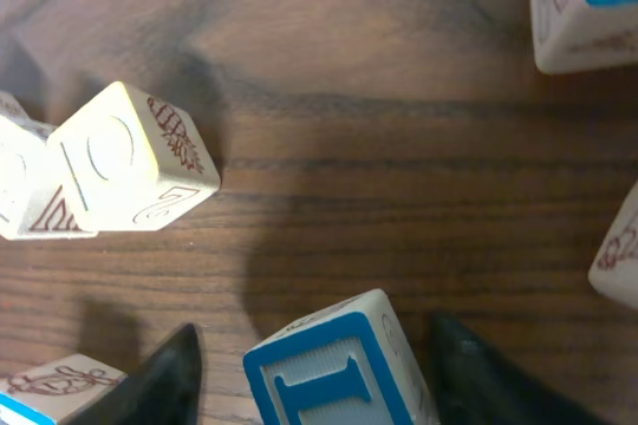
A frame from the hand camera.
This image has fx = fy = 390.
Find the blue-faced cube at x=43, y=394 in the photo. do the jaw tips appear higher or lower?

higher

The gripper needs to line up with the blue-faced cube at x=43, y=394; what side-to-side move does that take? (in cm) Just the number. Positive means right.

-7.4

